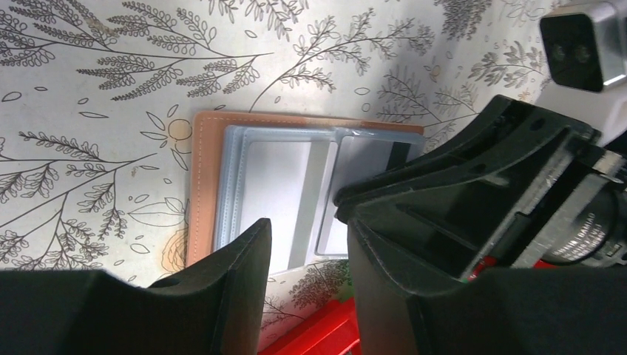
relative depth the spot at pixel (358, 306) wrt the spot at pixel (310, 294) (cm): -13.9
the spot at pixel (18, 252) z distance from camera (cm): 13.2
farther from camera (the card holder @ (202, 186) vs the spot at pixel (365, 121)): spot at pixel (365, 121)
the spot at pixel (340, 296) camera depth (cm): 27.2
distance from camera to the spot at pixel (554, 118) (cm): 14.7
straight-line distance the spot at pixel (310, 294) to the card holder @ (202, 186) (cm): 13.7
